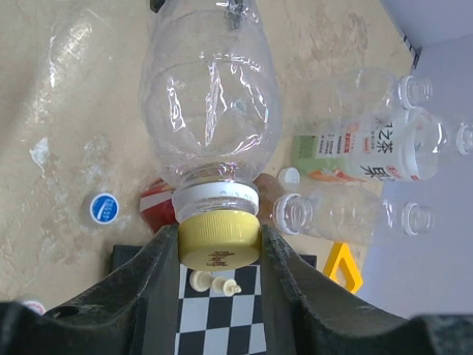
If I stand where the camera is, which way do I move my hand to go from the bottle at column 210, row 104 to the blue cap at column 105, row 207, right or left?
Left
In the camera image, which side of the blue cap at column 105, row 207, right or left, is the one farther from the gripper?
Left
Suppose the bottle at column 210, row 104 was accidentally set down in the white cap at column 289, row 173's spot. To return it, should it go right or left in this view?
Left
Gripper yanks the white cap at column 289, row 173 sideways, camera view: which way does it go, left or right?
Left
